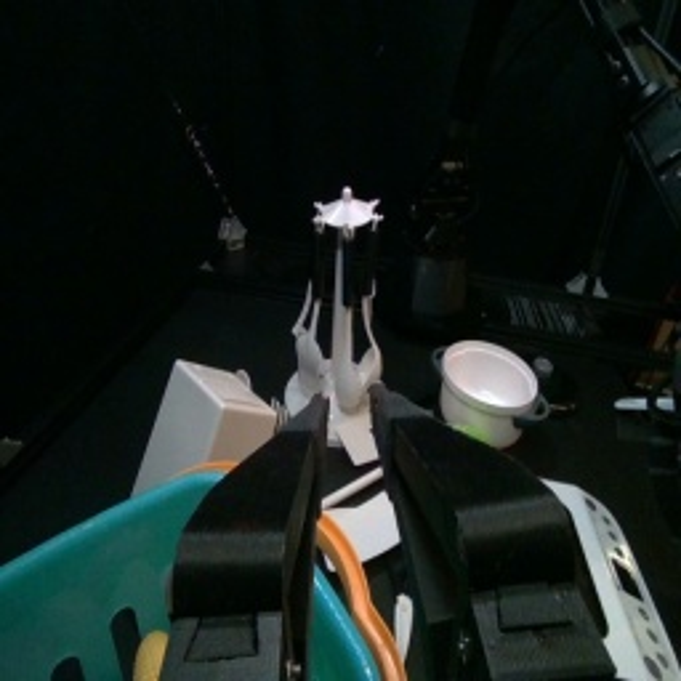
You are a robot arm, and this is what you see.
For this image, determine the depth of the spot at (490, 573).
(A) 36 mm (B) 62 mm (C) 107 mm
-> (B)
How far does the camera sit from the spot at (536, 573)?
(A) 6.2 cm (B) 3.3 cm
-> (A)
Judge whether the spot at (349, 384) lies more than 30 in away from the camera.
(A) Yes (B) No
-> (B)
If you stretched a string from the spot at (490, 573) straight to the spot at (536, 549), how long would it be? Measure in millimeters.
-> 7 mm
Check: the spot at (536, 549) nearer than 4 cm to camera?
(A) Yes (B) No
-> (B)
